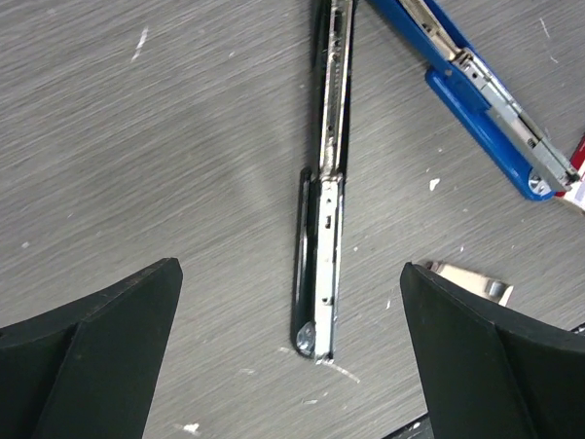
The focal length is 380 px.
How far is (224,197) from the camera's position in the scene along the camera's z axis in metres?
0.283

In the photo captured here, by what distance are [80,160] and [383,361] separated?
0.936 ft

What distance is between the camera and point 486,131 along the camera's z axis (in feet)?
0.983

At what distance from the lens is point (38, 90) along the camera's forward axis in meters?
0.252

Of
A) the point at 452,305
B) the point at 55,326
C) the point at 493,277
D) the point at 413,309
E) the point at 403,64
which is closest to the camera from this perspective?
the point at 55,326

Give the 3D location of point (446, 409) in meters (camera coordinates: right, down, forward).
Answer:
(0.043, 0.053, 0.104)

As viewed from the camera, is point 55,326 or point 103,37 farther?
point 103,37

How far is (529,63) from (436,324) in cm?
29.3

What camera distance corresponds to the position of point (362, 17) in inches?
11.03

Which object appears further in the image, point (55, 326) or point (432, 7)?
point (432, 7)

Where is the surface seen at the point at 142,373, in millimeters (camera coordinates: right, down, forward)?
(-45, 46, 113)

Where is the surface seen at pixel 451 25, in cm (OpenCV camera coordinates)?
(11.2, -13.7, 26.9)

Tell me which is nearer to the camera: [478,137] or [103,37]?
[103,37]

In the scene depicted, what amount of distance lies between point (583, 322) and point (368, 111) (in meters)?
0.293

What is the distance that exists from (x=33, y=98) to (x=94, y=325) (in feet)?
0.766

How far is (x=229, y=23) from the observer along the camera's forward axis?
26.6 cm

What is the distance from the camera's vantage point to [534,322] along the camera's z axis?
0.279ft

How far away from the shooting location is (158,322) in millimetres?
126

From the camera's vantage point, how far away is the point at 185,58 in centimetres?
26.4

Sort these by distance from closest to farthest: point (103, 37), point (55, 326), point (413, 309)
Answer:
point (55, 326) < point (413, 309) < point (103, 37)

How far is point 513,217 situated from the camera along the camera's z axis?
1.072 feet

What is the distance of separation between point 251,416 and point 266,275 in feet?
0.398

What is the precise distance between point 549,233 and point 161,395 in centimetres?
35.8
